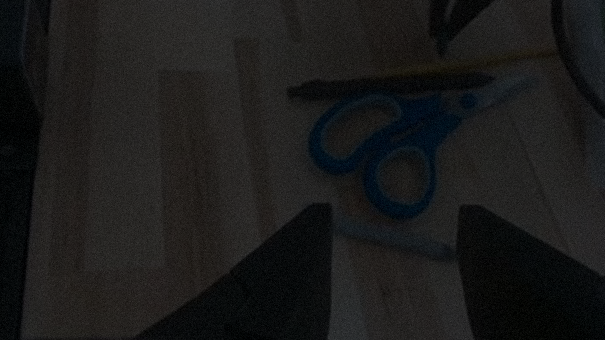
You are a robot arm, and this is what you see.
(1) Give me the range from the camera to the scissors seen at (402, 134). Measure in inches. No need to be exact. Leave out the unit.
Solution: 13
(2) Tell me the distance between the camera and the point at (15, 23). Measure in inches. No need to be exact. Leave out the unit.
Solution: 9
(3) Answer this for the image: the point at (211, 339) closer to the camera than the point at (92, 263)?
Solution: Yes
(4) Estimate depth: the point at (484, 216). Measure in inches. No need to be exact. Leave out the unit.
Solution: 4
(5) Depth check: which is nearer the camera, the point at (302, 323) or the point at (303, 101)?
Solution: point at (302, 323)
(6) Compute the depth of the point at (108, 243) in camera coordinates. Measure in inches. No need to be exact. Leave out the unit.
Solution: 10
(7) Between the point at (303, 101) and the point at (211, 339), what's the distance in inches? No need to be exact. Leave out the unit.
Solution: 11
